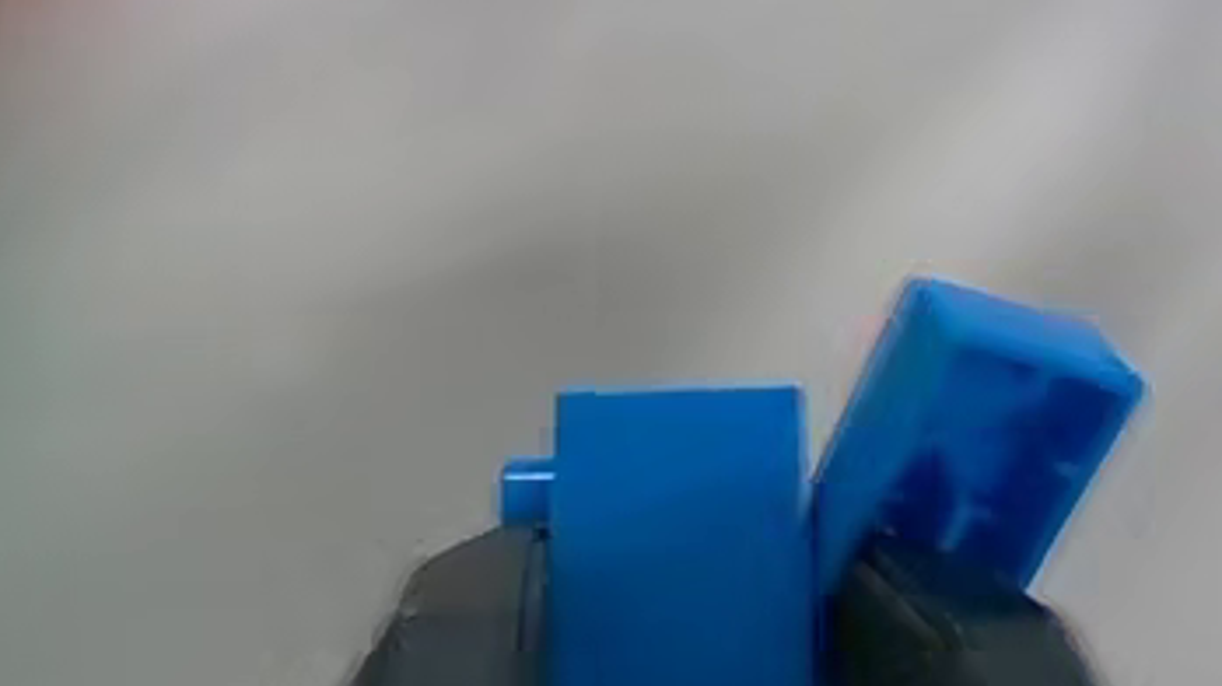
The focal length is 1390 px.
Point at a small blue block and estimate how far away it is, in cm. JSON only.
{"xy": [989, 411], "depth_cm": 8.7}
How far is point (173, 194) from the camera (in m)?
0.166
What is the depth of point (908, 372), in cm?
8.9
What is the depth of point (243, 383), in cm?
15.1
